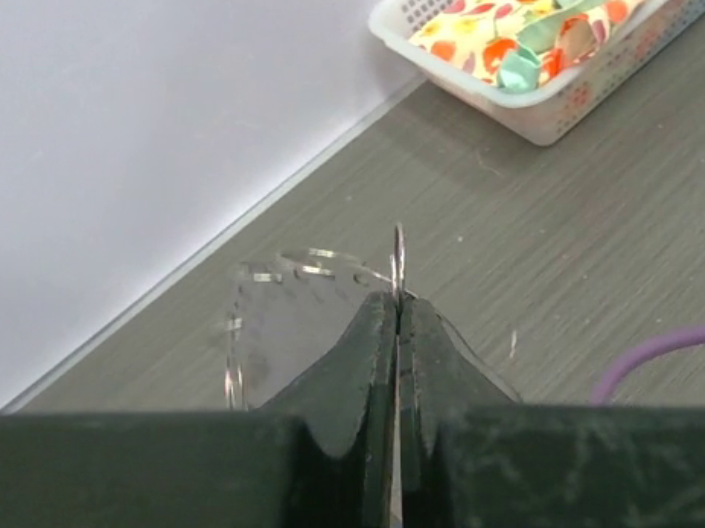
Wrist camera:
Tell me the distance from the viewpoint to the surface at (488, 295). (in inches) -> 22.2 inches
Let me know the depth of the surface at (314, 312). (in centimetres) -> 63.6 centimetres
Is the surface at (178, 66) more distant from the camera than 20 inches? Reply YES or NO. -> YES
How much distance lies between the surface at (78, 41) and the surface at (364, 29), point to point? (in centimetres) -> 29.5 centimetres
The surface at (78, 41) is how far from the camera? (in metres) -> 0.587 metres
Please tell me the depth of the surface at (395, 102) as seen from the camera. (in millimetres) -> 760 millimetres
